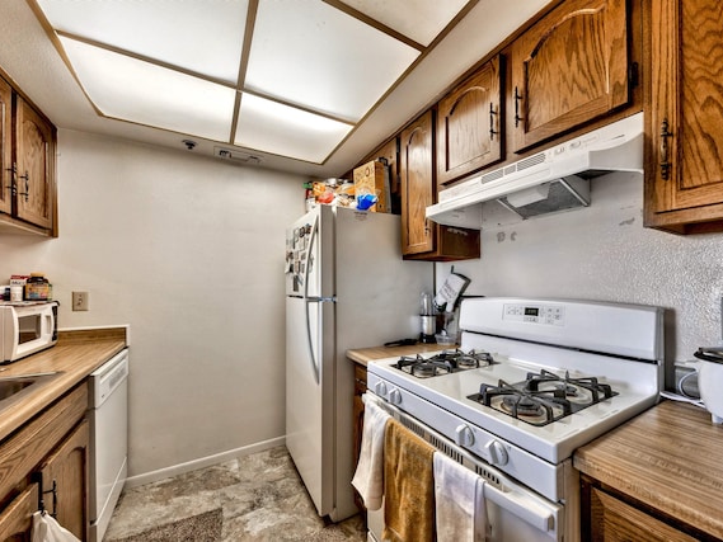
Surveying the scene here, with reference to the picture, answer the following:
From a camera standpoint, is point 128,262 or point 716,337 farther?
point 128,262

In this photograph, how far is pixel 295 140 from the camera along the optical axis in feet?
6.96

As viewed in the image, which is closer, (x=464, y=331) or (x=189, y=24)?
(x=189, y=24)

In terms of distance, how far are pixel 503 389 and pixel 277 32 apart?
154 cm

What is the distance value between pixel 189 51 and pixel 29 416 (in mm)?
1410

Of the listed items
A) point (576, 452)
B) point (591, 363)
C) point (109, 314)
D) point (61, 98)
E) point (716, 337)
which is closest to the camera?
point (576, 452)

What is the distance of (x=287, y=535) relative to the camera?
1644 mm

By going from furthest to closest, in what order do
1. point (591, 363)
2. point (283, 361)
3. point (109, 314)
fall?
point (283, 361) → point (109, 314) → point (591, 363)

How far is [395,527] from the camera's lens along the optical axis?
109 centimetres

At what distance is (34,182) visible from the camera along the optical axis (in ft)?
5.89

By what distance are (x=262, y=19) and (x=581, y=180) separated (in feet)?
4.42

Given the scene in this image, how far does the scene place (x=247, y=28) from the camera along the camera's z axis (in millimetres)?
1230

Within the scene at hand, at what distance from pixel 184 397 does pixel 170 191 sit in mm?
1453

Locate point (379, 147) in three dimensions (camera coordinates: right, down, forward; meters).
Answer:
(0.13, -0.87, 2.24)

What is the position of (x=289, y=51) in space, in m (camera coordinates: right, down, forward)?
(-0.30, -0.92, 1.34)

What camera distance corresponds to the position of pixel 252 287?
2.51 meters

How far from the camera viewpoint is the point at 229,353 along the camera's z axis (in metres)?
2.41

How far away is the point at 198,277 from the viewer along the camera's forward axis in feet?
7.71

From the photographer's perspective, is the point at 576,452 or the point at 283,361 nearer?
the point at 576,452

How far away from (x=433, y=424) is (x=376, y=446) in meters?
0.30

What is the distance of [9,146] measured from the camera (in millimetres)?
1585

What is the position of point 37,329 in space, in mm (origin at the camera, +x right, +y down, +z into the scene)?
(-1678, 304, 1733)

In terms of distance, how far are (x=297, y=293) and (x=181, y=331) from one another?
0.90m
